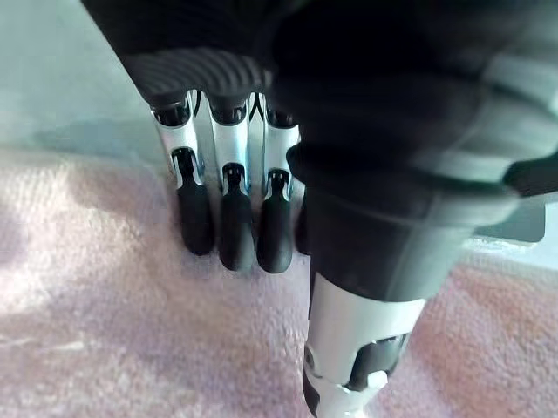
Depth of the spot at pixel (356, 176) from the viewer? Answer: 5.2 centimeters
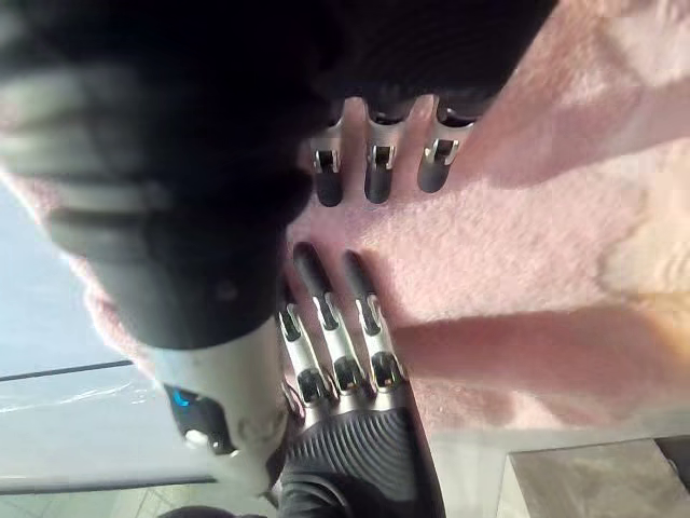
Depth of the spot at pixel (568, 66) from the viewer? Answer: 13.9 centimeters
